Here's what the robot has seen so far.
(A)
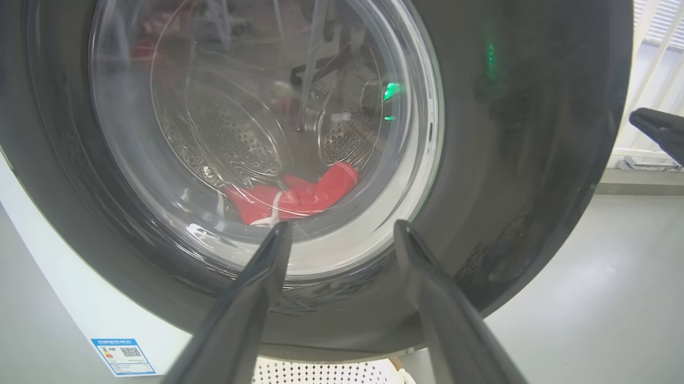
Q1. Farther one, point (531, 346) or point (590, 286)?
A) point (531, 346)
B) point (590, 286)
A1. B

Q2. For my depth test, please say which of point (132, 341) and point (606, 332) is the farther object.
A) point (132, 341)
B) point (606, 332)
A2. B

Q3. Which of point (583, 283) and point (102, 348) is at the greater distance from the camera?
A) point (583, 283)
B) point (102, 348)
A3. A

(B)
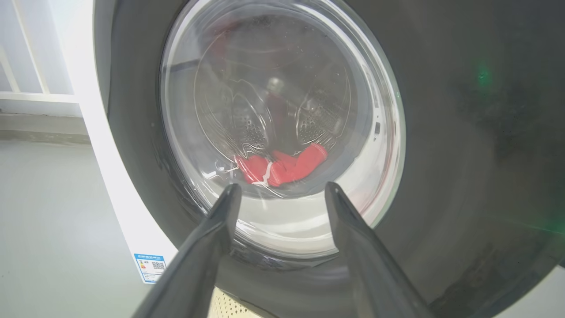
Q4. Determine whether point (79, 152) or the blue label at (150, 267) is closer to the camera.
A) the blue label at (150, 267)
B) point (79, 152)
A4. A

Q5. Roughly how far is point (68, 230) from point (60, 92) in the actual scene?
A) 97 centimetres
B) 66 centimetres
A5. B

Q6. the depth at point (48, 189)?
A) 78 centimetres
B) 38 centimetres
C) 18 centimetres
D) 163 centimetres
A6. A

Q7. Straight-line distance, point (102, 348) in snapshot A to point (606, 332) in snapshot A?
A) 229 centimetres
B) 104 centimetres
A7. B

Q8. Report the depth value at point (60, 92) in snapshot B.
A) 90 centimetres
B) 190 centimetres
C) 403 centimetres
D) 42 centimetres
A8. A

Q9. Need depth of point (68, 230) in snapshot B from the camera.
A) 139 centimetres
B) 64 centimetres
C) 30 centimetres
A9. B

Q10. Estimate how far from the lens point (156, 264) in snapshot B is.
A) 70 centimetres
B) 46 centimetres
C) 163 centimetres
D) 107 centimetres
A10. B

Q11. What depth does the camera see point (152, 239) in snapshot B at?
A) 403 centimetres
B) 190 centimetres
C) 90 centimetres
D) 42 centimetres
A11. D

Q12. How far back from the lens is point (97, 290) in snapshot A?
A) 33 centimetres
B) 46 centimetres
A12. A

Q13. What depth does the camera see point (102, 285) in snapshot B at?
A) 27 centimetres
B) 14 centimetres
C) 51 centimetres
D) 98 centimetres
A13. C

